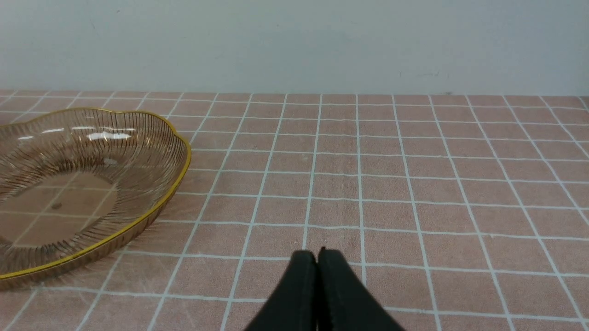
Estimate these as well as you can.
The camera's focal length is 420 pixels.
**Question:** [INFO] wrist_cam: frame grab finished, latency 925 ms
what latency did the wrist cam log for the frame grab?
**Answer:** The log shows a latency of 925 ms.

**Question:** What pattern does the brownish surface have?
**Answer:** It has a grid of pale lines, like tiles with grout.

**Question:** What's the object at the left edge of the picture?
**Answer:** It's a see-through brown bowl or dish with a gold-coloured rim.

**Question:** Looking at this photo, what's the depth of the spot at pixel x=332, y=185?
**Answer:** Approximately 40.1 centimetres.

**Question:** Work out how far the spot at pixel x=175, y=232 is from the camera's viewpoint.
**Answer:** It's roughly 35.3 centimetres from the lens.

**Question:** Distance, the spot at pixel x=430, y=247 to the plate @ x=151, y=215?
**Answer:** I get 21.8 centimetres.

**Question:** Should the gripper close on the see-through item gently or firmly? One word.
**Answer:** Gently

